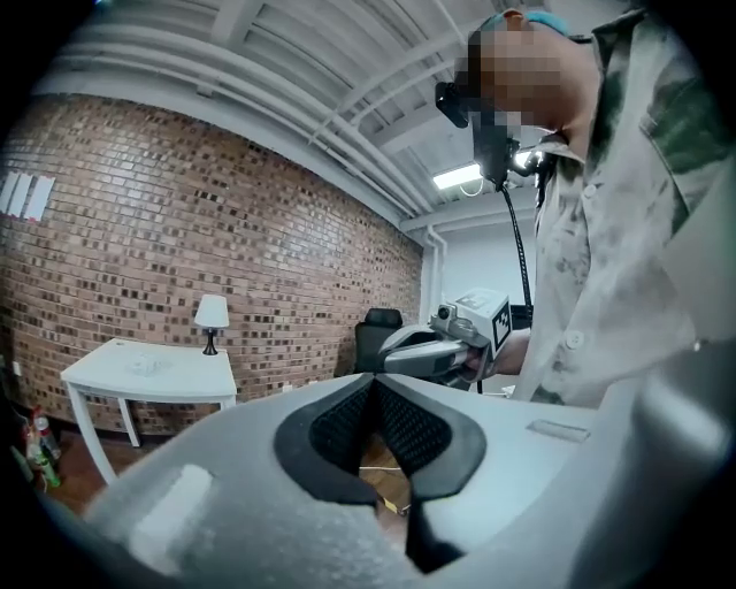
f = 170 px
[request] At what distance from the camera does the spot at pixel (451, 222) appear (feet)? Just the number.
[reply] 7.2
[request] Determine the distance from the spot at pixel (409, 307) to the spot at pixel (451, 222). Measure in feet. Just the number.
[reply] 4.6
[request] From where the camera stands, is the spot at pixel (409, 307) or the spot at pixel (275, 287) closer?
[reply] spot at pixel (275, 287)
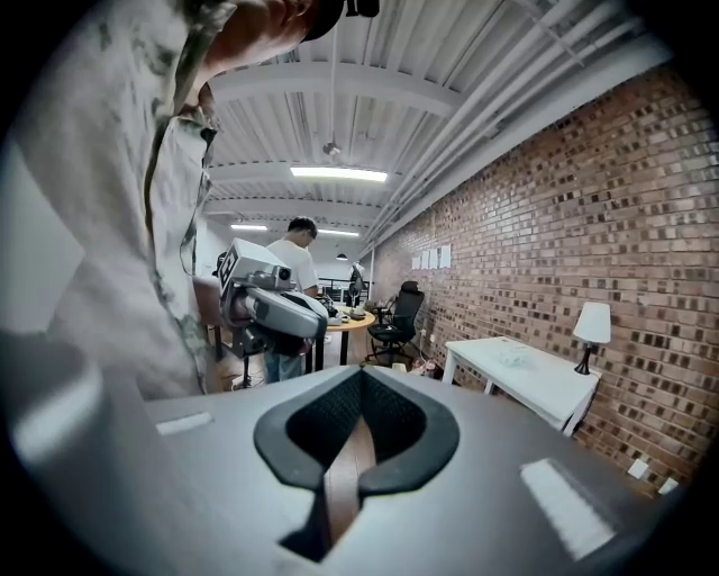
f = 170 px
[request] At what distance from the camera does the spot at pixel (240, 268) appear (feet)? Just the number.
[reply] 0.6
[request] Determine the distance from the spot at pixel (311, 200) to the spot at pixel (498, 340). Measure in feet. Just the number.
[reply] 14.4
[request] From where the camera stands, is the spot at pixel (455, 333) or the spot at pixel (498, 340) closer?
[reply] spot at pixel (498, 340)
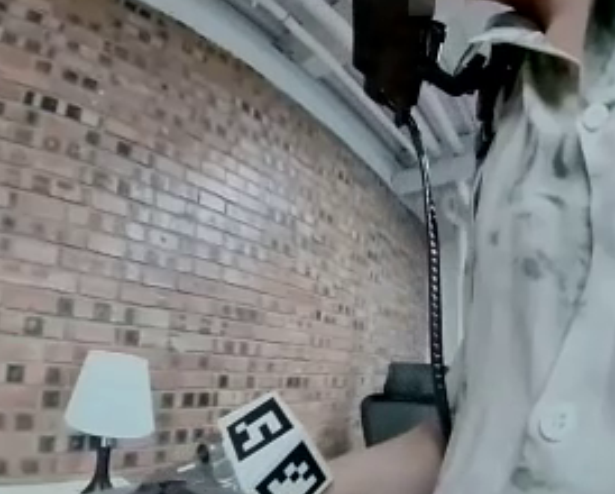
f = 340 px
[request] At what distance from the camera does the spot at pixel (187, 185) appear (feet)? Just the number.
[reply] 3.4
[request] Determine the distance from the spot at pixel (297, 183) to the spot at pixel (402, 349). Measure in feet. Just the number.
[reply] 4.9
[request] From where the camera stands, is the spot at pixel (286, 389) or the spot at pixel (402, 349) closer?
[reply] spot at pixel (286, 389)
